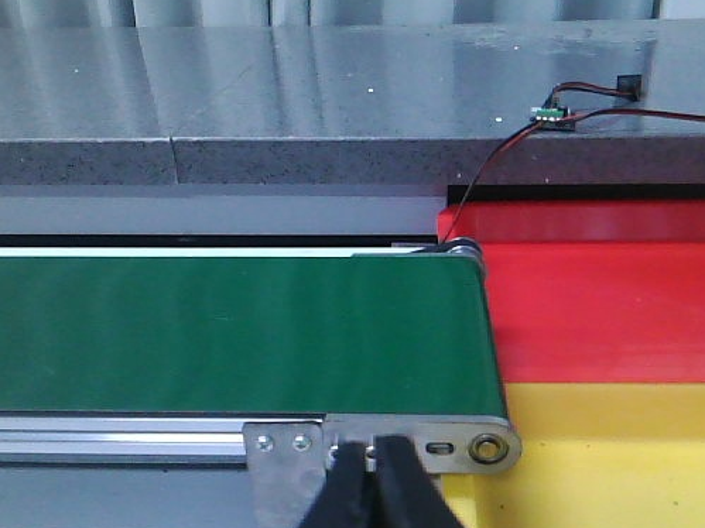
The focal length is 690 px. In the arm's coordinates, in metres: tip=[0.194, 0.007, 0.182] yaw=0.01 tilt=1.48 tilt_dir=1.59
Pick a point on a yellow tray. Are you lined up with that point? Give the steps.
Yellow tray: at (671, 520)
Spot straight below the gripper: below the image
Offset right in the image ≈ 0.111 m
Offset up in the image ≈ 0.147 m
Image right, in the arm's axes = (cos(yaw), sin(yaw)) = (cos(0.01), sin(0.01)) = (1.000, 0.010)
Image up, in the arm's axes = (-sin(yaw), cos(yaw)) = (-0.010, 1.000)
Move = offset right * image right + offset up * image up = 0.111 * (1.000, 0.010) + 0.147 * (-0.010, 1.000) = (0.110, 0.148) m
Goal = tip + move = (0.194, 0.007) + (0.110, 0.148) = (0.304, 0.155) m
Distance to move = sqrt(0.110^2 + 0.148^2) = 0.184 m
Lined up (within 0.02 m)? 0.184 >= 0.02, so no
